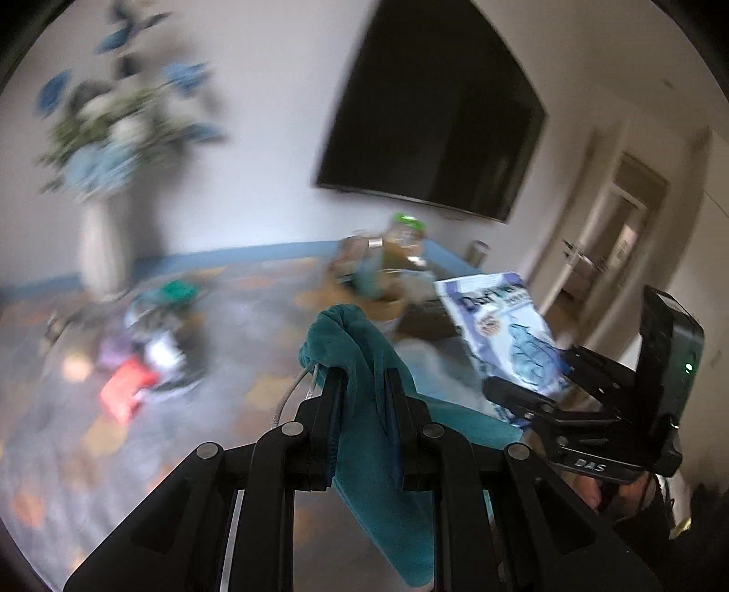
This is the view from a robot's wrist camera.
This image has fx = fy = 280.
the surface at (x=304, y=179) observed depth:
0.518 m.
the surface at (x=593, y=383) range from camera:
0.159 m.
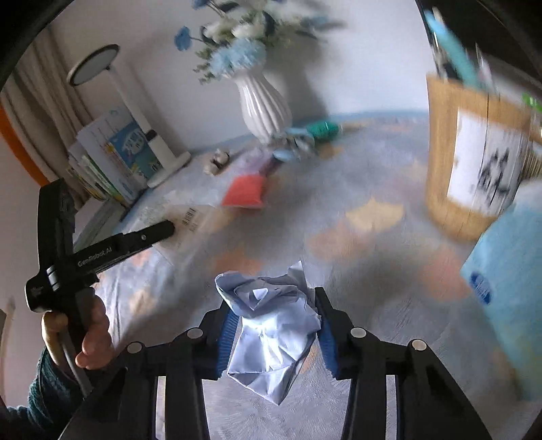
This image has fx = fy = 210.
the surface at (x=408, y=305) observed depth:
0.121 m.
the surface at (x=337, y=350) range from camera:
0.070 m.
